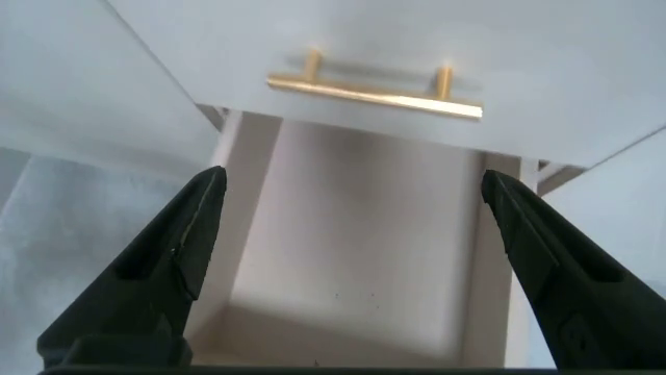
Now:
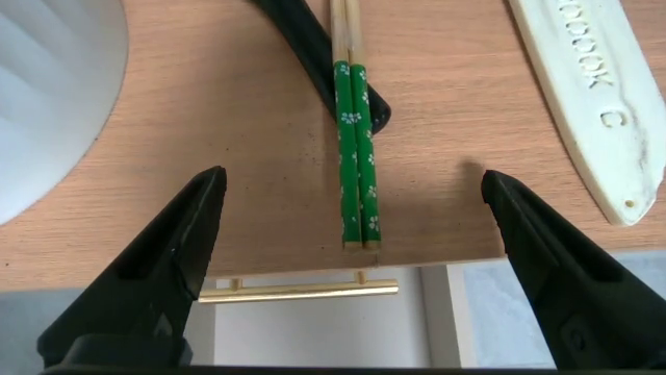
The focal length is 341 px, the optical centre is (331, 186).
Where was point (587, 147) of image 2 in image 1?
out of view
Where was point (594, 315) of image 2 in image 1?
on the gripper
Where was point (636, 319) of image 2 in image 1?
on the gripper
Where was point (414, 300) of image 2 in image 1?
[462, 232]
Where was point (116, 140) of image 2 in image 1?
out of view
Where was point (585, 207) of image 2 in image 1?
out of view
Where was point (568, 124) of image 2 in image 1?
out of view
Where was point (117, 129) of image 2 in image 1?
out of view
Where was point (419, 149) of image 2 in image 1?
out of view
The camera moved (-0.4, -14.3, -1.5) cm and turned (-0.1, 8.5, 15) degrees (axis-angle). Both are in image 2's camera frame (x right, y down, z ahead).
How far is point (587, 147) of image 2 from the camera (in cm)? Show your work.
Same point in image 1: out of view, so can't triangulate
Estimated depth ≈ 14.5 cm
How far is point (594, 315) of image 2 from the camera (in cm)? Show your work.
Same point in image 1: it moves with the camera, so can't triangulate
Estimated depth ≈ 7.3 cm
